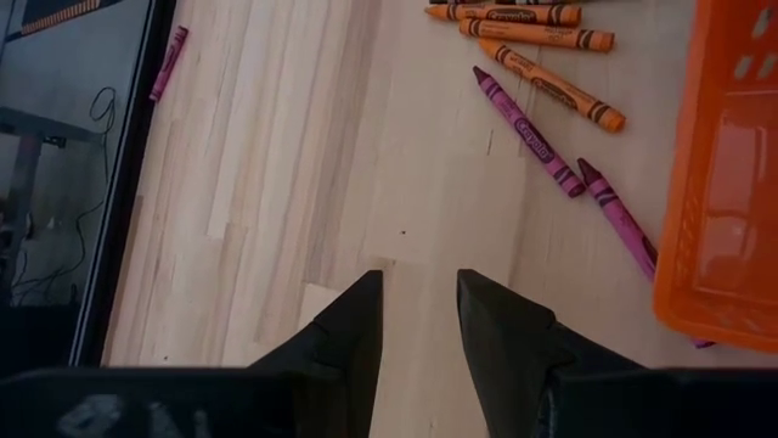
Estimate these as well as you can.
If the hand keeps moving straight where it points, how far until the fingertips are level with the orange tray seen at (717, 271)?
Around 4.5 centimetres forward.

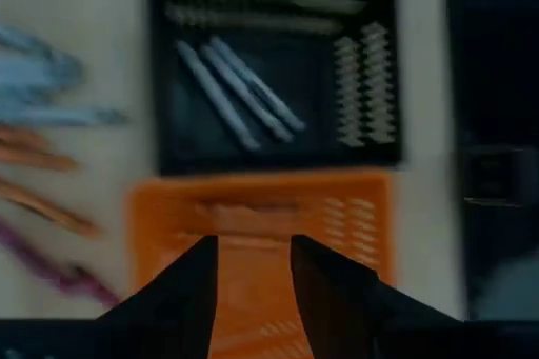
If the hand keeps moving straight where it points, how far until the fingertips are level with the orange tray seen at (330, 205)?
Around 13.1 centimetres forward.

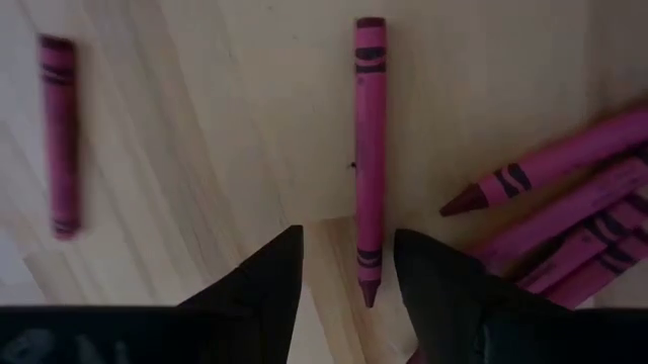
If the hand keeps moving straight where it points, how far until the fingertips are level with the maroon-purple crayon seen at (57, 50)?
Around 2.2 centimetres forward.

